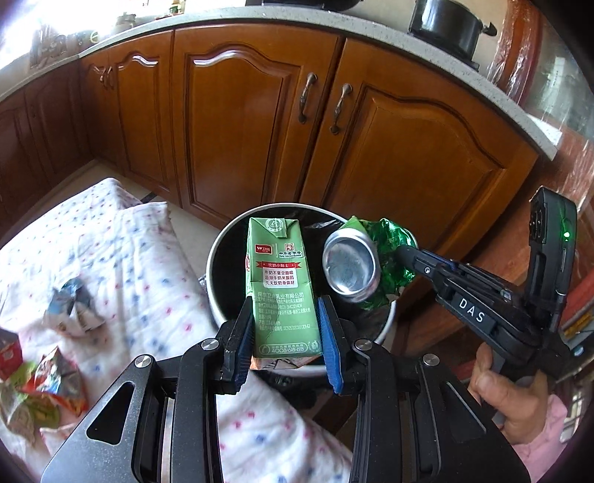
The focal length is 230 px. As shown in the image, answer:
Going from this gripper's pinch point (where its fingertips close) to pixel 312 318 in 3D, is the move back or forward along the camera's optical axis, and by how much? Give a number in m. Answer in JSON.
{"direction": "back", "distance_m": 0.029}

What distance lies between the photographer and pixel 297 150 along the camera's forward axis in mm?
468

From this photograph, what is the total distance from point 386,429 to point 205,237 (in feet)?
2.760

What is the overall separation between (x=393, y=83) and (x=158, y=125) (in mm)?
685

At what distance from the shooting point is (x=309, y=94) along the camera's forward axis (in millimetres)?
369

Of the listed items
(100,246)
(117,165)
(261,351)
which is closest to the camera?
(261,351)

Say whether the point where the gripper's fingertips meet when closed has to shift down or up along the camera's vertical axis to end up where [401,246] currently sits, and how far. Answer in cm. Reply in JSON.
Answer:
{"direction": "up", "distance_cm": 3.3}

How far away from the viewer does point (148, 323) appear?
176 millimetres

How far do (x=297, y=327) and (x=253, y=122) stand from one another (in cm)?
49.2

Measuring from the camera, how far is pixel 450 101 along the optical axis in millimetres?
259

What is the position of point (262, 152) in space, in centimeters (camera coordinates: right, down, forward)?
(-5.5, -21.7, 51.1)

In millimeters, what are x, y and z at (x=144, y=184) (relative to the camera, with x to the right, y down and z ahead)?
(-634, -268, 865)

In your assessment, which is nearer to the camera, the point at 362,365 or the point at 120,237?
the point at 362,365

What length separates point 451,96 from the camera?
25.3cm

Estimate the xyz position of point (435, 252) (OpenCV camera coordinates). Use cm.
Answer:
(36.2, 1.9, 47.0)

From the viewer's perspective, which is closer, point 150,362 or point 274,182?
point 150,362

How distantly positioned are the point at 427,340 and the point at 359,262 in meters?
0.573

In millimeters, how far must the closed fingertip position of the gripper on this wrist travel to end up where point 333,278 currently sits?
63

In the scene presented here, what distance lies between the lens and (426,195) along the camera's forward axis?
40.3 centimetres

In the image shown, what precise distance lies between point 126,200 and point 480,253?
847 mm

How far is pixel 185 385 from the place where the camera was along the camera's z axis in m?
0.055

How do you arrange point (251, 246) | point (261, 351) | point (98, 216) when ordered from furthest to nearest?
point (98, 216) > point (251, 246) > point (261, 351)

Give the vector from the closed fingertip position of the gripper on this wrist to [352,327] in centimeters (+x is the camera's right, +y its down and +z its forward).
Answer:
(2.8, 0.0, -4.1)

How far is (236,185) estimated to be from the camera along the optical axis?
24.57 inches

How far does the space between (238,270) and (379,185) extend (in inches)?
13.86

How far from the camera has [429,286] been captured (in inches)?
21.21

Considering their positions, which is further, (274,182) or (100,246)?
(274,182)
